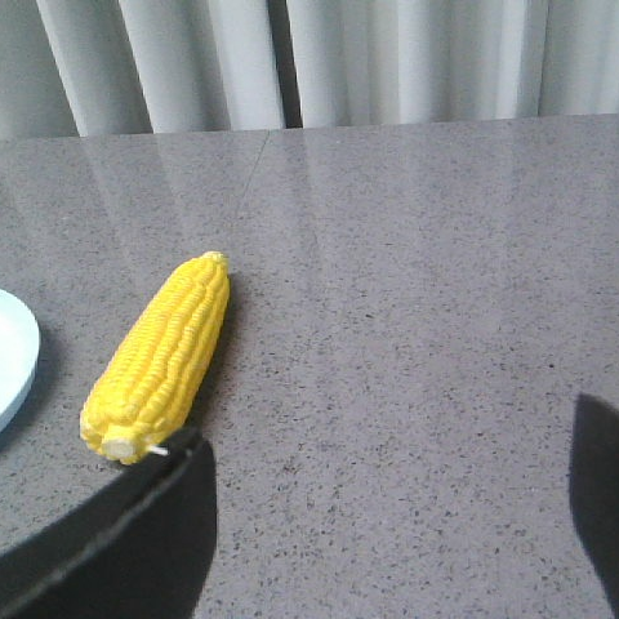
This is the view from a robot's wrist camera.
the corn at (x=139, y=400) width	0.047 m
